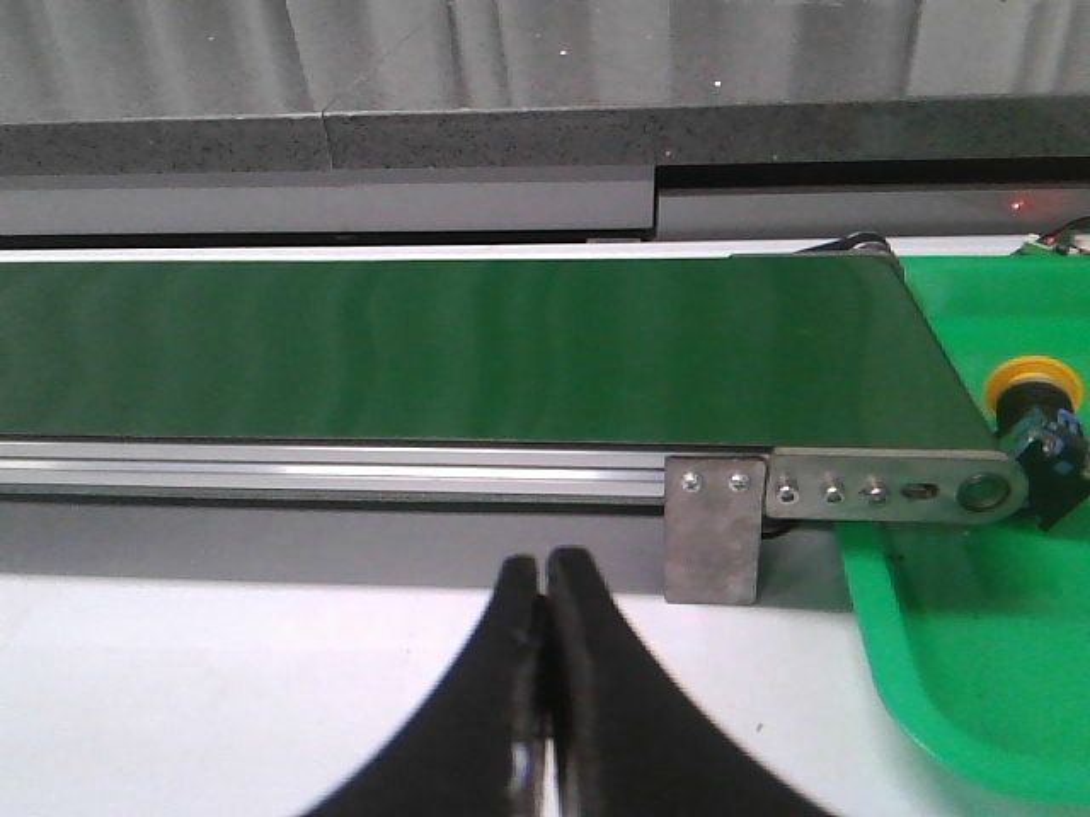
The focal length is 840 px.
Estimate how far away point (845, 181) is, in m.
0.584
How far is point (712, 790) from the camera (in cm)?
6.3
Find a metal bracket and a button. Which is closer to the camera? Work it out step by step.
Metal bracket: pixel (714, 530), depth: about 30.0 cm
Button: pixel (1036, 409), depth: about 33.7 cm
Compare the depths: 30.0 < 33.7
Answer: metal bracket
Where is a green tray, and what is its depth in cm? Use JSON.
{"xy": [988, 681], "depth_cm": 28.2}
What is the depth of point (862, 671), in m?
0.292
